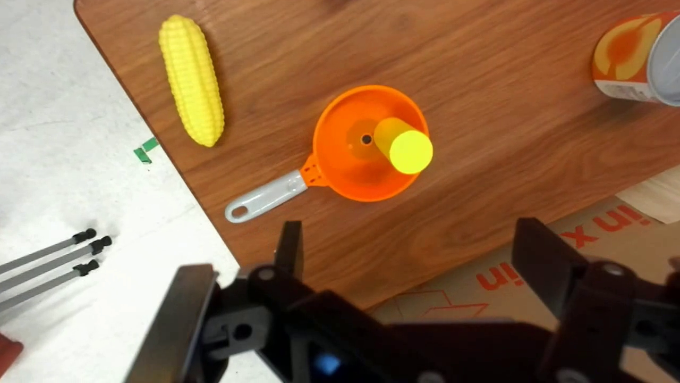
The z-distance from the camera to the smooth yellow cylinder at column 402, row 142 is 0.256 m.
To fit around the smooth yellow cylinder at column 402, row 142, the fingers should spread 0.027 m.
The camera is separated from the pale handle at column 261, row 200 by 0.296 m.
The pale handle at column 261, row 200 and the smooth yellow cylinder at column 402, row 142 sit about 0.115 m from each other.
